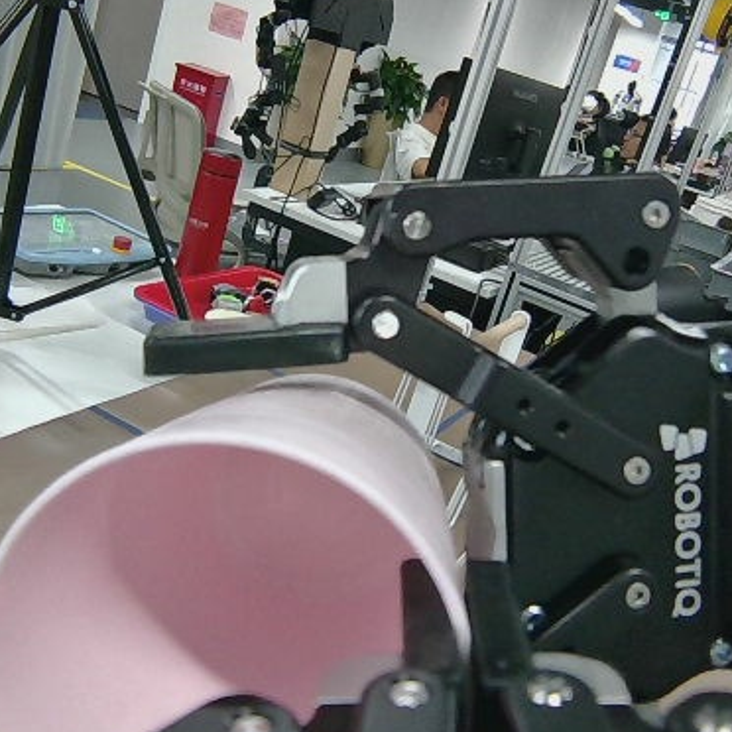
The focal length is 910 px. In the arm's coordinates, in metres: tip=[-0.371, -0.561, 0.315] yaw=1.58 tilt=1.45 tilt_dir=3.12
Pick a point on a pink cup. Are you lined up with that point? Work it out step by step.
Pink cup: pixel (217, 557)
Going straight down, the gripper lands: below the image
Error right in the image ≈ -0.047 m
Error up in the image ≈ 0.037 m
Image right, in the arm's axes = (cos(yaw), sin(yaw)) = (cos(1.58), sin(1.58)) = (-0.009, 1.000)
Image up, in the arm's axes = (-sin(yaw), cos(yaw)) = (-1.000, -0.009)
Move = error right · image right + error up · image up = -0.047 · (-0.009, 1.000) + 0.037 · (-1.000, -0.009) = (-0.037, -0.047) m
Target = tip + move = (-0.371, -0.561) + (-0.037, -0.047) = (-0.408, -0.608) m
Length of the move = √((-0.037)² + (-0.047)²) = 0.060 m
Lined up (within 0.02 m)? 0.060 ≥ 0.02, so no
